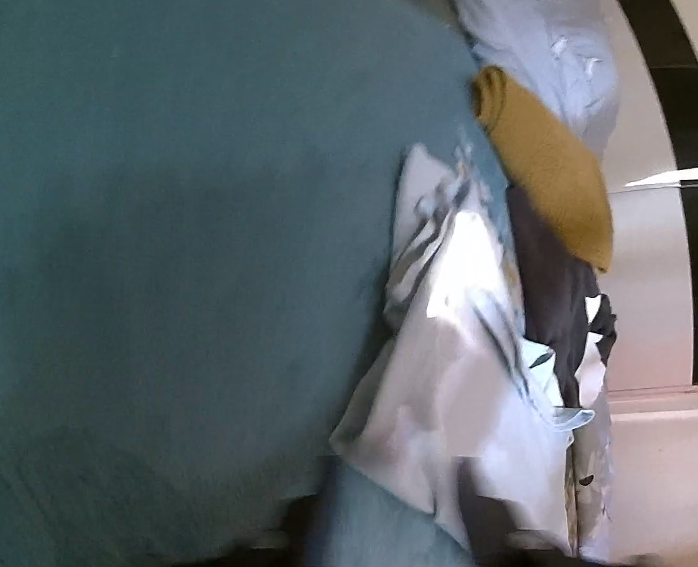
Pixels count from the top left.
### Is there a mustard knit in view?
Yes.

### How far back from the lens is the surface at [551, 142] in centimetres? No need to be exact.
45

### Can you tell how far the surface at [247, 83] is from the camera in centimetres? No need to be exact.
15

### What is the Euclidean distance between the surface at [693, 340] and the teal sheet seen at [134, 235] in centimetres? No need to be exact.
216

